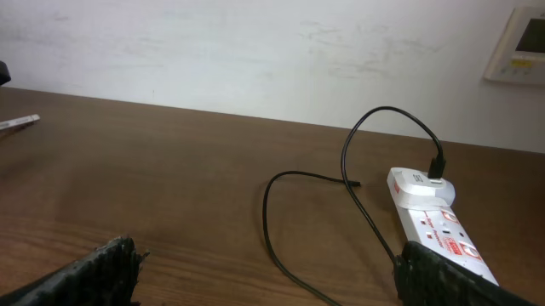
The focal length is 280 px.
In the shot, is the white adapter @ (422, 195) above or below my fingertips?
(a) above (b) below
a
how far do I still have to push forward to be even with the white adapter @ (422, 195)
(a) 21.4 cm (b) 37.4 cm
a
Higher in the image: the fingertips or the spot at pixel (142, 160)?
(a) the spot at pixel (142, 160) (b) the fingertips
a
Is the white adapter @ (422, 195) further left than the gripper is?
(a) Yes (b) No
b
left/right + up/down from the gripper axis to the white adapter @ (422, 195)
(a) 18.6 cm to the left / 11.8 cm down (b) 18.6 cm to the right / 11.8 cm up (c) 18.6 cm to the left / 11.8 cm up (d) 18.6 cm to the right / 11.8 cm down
d
